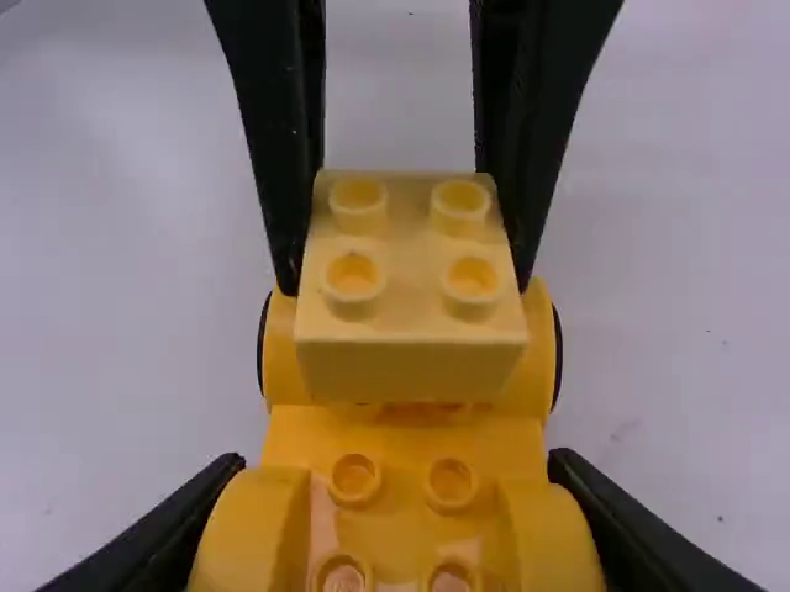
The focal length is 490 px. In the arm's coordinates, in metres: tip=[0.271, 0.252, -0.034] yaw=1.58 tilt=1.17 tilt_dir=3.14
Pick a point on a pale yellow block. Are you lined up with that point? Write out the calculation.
Pale yellow block: pixel (412, 365)
Going straight down, the gripper lands at: (400, 479)
Offset right in the image: about 0.001 m
Offset up in the image: about 0.003 m
Image right, in the arm's axes = (cos(yaw), sin(yaw)) = (cos(1.58), sin(1.58)) = (-0.009, 1.000)
Image up, in the arm's axes = (-sin(yaw), cos(yaw)) = (-1.000, -0.009)
Move = offset right * image right + offset up * image up = 0.001 * (-0.009, 1.000) + 0.003 * (-1.000, -0.009) = (-0.003, 0.001) m
Goal = tip + move = (0.271, 0.252) + (-0.003, 0.001) = (0.268, 0.253) m
Length of the move = sqrt((-0.003)^2 + 0.001^2) = 0.003 m
Lined up (within 0.02 m)? 0.003 < 0.02, so yes
